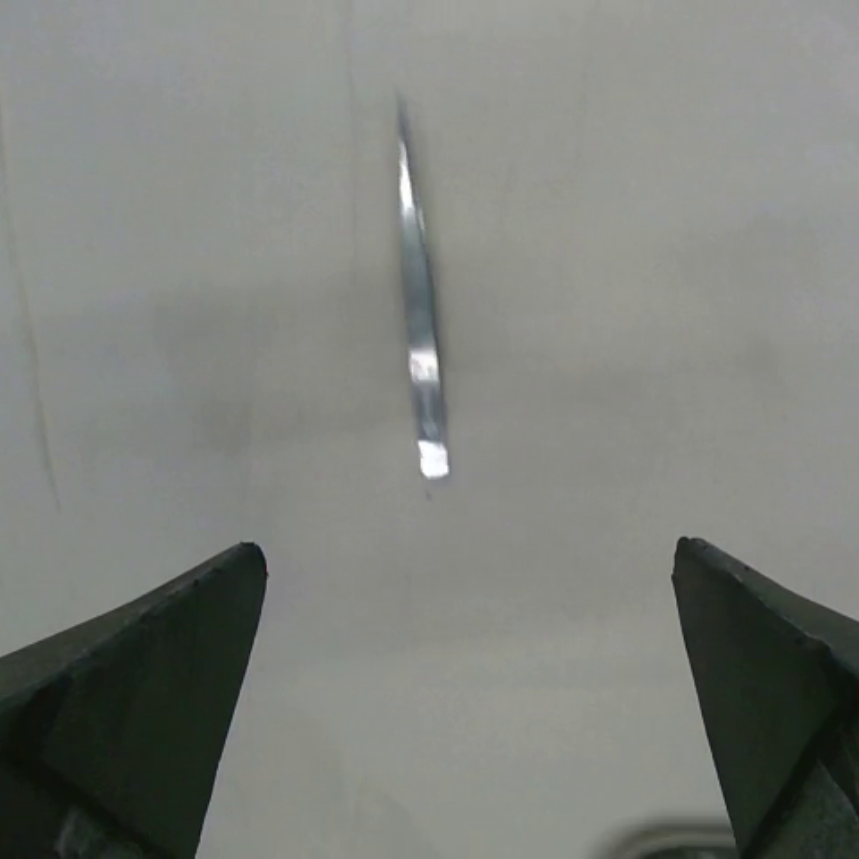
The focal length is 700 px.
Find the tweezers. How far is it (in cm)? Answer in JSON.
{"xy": [416, 258], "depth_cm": 24.3}
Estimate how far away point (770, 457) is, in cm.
26.0
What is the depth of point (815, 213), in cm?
24.2
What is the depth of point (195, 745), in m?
0.11
